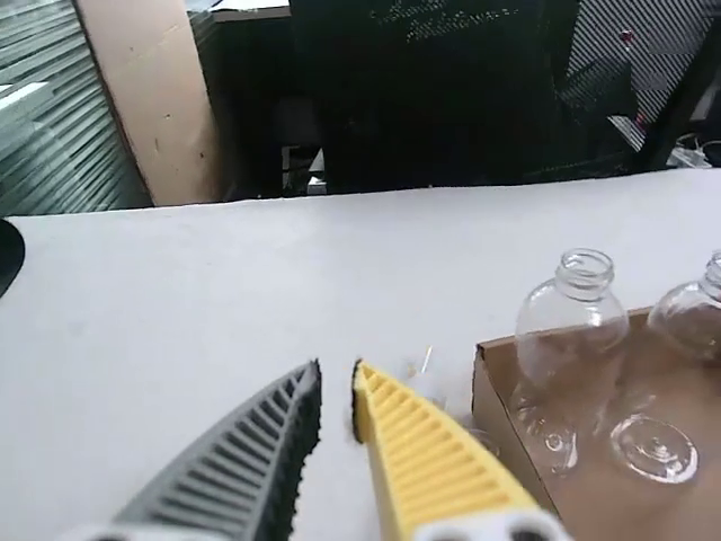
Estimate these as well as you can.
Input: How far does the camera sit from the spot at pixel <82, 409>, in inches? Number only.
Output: 11.6
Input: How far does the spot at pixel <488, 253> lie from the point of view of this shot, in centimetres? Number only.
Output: 35.8
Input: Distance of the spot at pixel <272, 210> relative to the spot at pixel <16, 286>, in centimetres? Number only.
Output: 20.9
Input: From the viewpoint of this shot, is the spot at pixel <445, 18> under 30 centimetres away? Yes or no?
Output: no
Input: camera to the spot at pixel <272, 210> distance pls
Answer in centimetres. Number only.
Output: 43.8
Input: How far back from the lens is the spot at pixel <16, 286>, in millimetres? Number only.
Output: 402
